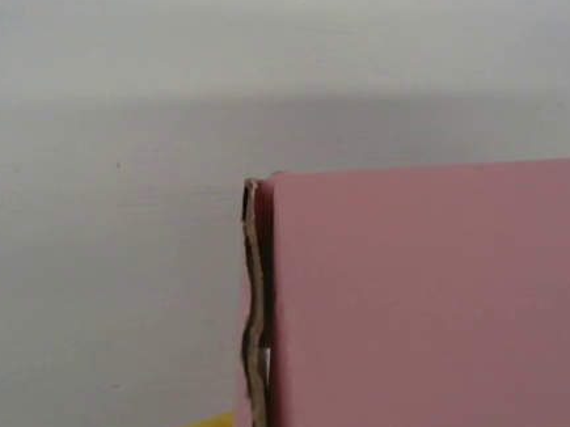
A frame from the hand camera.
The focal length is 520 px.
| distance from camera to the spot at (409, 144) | 26.3 cm |
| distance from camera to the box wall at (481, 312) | 7.0 cm |
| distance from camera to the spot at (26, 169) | 21.5 cm |
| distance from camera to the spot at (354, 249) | 7.9 cm |
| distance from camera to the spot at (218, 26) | 27.2 cm |
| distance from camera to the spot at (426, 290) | 7.3 cm |
